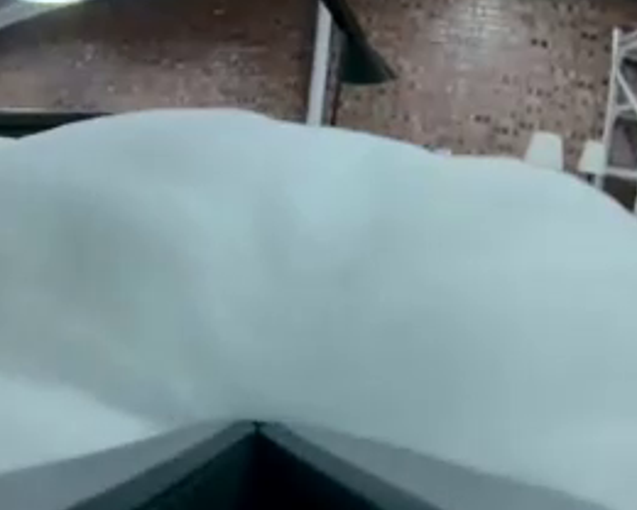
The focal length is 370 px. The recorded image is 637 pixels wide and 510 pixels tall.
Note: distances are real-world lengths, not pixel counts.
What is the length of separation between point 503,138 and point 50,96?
4837mm

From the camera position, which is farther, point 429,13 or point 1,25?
point 1,25

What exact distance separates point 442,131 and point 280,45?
57.29 inches

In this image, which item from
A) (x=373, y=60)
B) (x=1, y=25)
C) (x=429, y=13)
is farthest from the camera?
(x=1, y=25)

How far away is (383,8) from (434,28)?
412mm

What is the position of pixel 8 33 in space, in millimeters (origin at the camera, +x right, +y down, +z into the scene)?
(-4157, -3108, 3521)

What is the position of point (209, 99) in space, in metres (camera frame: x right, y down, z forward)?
(-0.949, -1.406, 3.058)

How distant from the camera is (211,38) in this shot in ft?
9.502

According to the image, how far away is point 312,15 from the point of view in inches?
104.24

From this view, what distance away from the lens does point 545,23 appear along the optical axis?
2.240 m

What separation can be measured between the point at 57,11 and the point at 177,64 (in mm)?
2112

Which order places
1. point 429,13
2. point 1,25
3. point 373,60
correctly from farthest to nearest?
point 1,25
point 429,13
point 373,60

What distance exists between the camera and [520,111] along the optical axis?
246.2 centimetres

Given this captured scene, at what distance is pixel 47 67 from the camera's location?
3.482 metres

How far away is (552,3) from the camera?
2.183m

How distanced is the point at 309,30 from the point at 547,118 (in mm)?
1905

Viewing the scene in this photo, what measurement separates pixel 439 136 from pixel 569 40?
120.2 centimetres

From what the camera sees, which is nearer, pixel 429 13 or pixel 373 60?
pixel 373 60

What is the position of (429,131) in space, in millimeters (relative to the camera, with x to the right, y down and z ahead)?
(842, -908, 2669)

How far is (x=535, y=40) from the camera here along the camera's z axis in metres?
2.296

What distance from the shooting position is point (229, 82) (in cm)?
296.9

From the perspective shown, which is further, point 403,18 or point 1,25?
point 1,25

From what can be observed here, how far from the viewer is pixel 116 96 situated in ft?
10.888
